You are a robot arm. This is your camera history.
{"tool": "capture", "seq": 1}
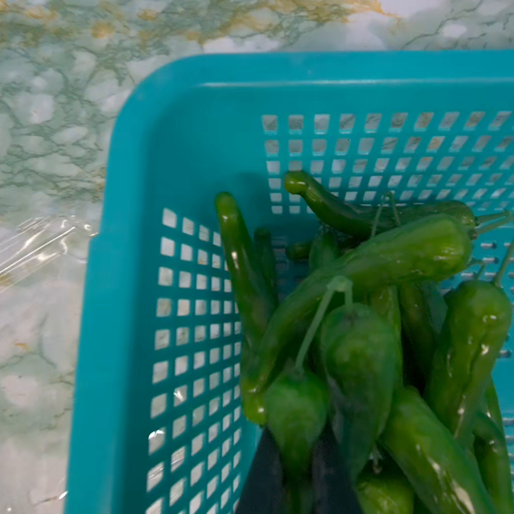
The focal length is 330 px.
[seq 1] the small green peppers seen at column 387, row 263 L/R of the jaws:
right
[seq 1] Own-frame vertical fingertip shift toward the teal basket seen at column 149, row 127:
up
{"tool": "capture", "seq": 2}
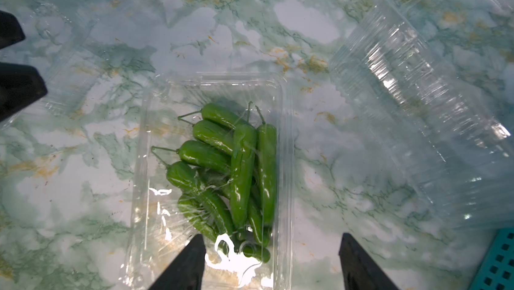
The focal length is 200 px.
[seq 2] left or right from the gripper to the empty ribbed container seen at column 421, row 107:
right
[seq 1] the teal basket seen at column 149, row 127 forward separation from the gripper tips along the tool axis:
59 mm
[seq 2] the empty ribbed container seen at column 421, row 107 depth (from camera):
225 mm
